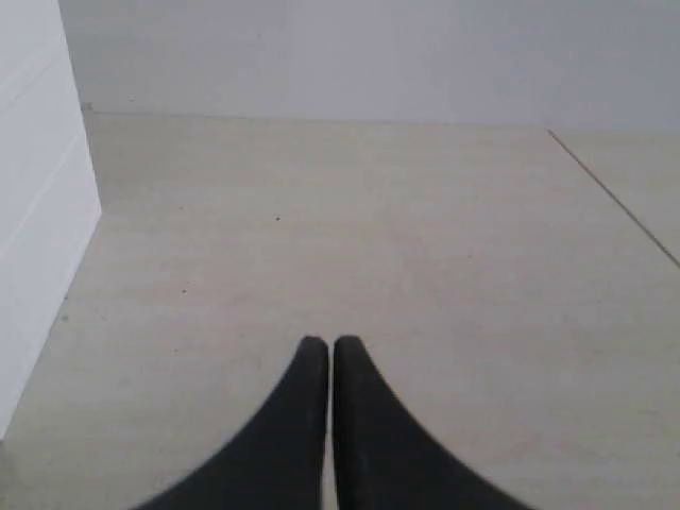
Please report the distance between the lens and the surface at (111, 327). about 0.340 meters
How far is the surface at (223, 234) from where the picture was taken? about 0.443 meters
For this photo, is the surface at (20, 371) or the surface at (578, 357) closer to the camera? the surface at (20, 371)
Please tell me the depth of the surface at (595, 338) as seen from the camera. about 0.384 meters
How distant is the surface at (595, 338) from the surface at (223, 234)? about 0.299 meters
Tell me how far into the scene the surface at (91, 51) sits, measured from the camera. about 0.584 meters
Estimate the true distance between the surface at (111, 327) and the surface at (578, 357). about 0.314 meters
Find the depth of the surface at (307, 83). about 0.633 meters
